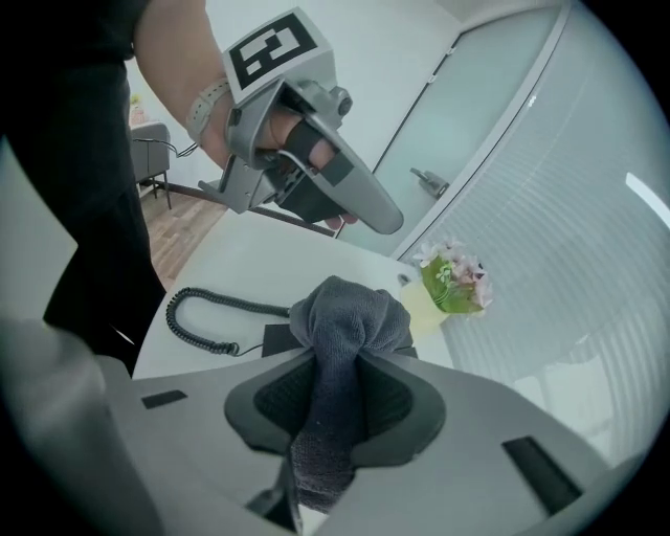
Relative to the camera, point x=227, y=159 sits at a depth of 0.105 metres.
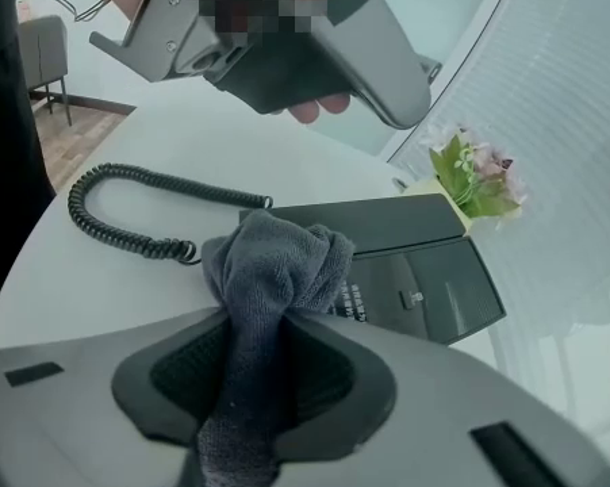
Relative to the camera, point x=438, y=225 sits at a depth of 0.163 metres.
